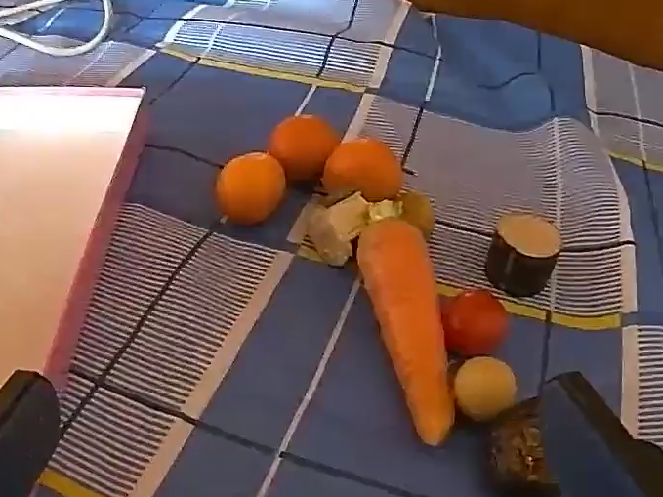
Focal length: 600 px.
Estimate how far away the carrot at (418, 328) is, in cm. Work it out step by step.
True span ≈ 2.5 cm
Edges: (382, 338), (440, 323)
Apparent span = √((440 - 382)² + (338 - 323)²) = 60 px
Distance = focal length · true span / apparent span = 600 · 2.5 / 60 = 25.0 cm
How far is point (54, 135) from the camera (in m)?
0.36
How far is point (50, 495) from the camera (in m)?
0.19
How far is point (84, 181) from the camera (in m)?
0.33
